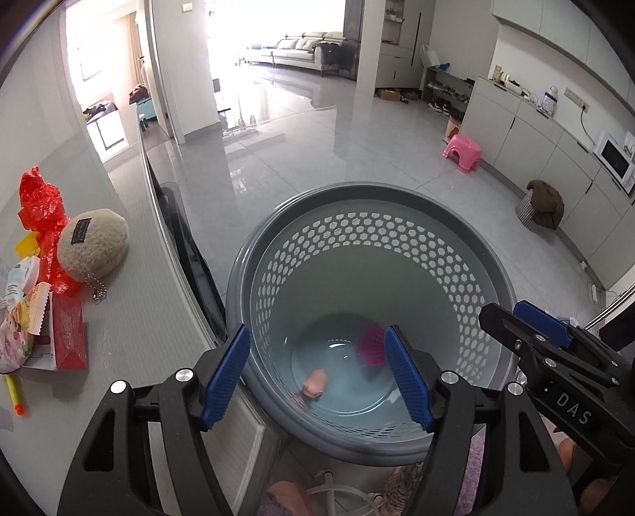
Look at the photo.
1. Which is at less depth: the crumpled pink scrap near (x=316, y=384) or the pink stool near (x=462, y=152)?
The crumpled pink scrap
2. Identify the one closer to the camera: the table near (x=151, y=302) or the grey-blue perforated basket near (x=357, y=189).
The table
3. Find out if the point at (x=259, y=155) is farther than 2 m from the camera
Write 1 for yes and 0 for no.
0
